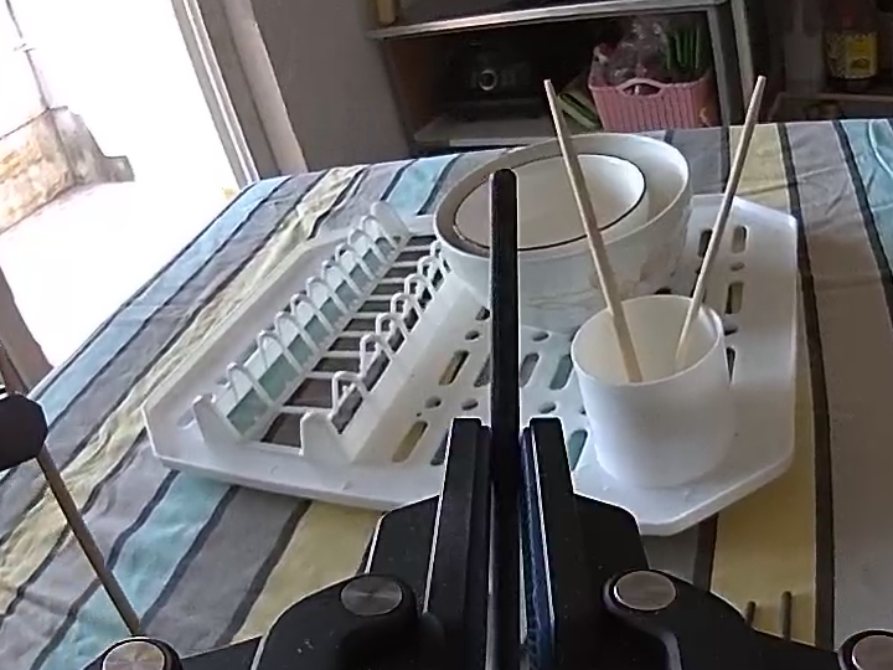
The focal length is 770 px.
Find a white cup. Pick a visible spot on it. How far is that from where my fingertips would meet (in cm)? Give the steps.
Where the fingertips would meet: at (502, 462), depth ≈ 12.9 cm
White cup: at (662, 428), depth ≈ 30.5 cm
Forward = object depth − fingertip depth = 30.5 − 12.9 = 17.6 cm
Right of the fingertips ≈ 6.8 cm
Down from the fingertips ≈ 3.7 cm
Distance = √(forward² + right² + down²) = √(17.6² + 6.8² + 3.7²) = 19.2 cm
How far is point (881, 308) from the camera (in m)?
0.400
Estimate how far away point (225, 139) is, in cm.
140.2
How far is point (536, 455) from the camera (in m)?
0.109
